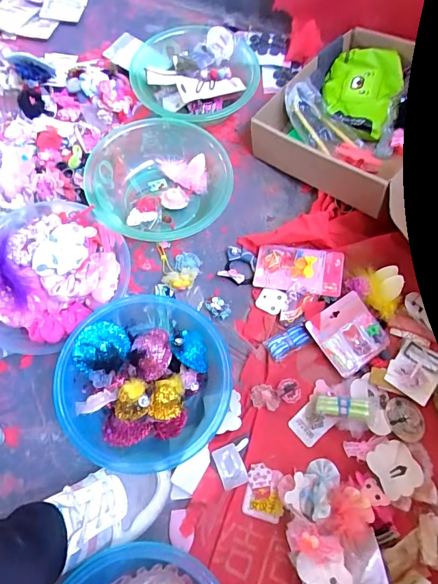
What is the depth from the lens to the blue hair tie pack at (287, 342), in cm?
58.8
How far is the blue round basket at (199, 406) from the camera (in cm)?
52.9
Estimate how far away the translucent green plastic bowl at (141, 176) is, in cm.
65.9
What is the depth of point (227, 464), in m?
0.524
